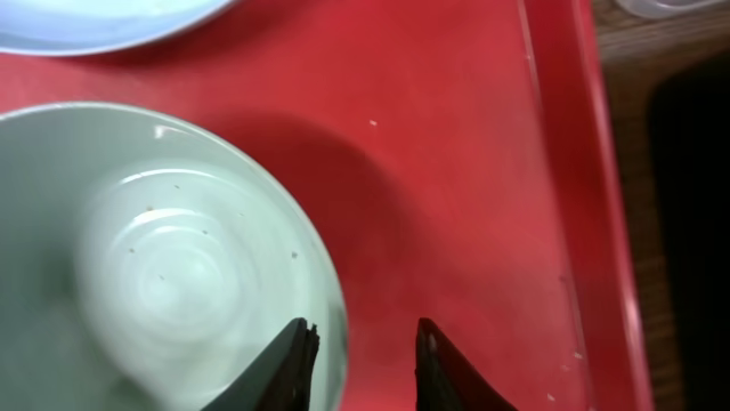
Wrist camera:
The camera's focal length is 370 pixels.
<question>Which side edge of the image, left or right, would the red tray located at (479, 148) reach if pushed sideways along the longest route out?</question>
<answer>left</answer>
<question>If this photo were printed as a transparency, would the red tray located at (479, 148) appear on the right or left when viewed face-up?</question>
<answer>right</answer>
